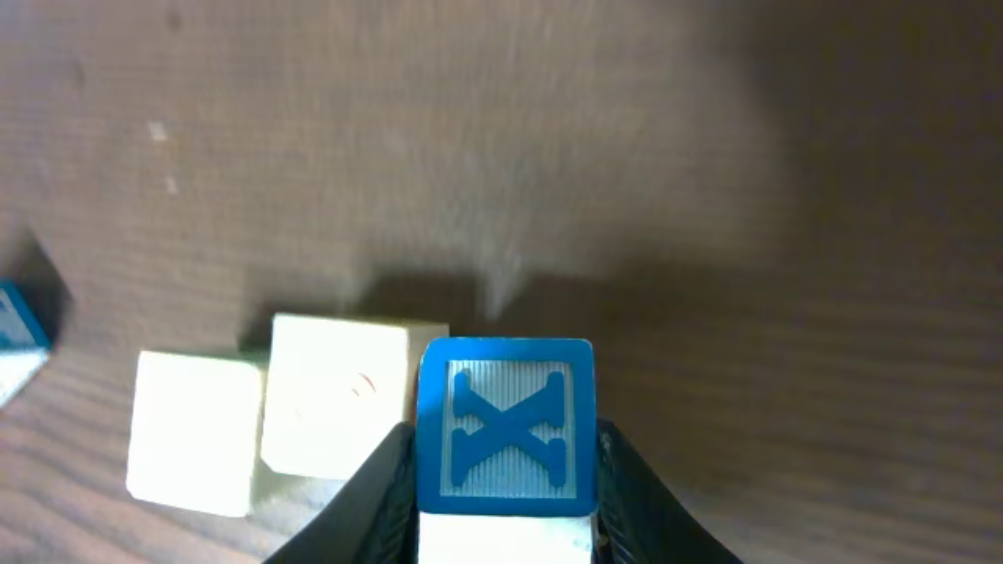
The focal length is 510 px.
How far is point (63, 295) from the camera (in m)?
0.155
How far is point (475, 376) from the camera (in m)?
0.088
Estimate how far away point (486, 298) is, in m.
0.126
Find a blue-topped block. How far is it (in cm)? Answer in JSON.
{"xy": [506, 389], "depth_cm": 8.7}
